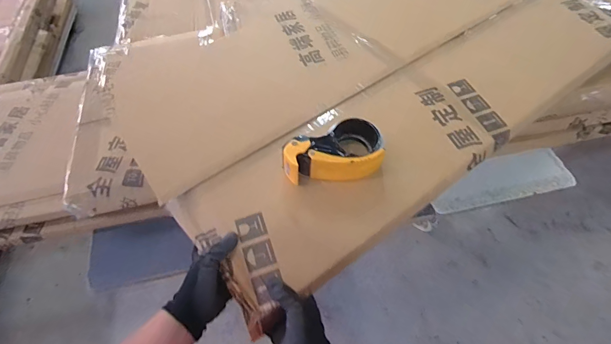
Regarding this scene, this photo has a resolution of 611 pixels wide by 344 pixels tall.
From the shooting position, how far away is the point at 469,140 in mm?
623

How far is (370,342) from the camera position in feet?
4.40

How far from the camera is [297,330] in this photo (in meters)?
0.43

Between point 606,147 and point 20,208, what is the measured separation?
2.32 metres

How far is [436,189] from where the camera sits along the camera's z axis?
58.3 centimetres

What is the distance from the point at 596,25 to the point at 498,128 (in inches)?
17.86

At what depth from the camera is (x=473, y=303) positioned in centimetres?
139.6

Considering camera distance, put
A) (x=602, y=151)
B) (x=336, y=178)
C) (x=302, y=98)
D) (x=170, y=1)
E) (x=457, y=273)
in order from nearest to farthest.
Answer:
1. (x=336, y=178)
2. (x=302, y=98)
3. (x=170, y=1)
4. (x=457, y=273)
5. (x=602, y=151)

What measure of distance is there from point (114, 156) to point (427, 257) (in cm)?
124.4

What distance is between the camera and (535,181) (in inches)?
35.43

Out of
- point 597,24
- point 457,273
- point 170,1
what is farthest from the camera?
point 457,273

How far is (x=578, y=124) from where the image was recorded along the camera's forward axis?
93.3cm

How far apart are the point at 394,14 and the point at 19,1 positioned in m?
2.41

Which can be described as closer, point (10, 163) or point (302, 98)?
point (302, 98)

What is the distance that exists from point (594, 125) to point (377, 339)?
1002 millimetres

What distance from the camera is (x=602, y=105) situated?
87.8 centimetres

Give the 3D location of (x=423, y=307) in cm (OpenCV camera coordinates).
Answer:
(46.5, 53.6, 137.3)

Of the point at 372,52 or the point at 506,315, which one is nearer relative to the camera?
the point at 372,52

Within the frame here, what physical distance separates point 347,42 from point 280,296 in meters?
0.57

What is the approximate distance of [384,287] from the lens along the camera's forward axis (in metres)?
1.43

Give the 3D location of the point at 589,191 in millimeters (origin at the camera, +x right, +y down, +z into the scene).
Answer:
(1353, 91, 1653)

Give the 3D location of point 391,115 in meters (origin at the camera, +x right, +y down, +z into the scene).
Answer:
(0.163, -0.108, 0.662)

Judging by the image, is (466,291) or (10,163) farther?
(466,291)
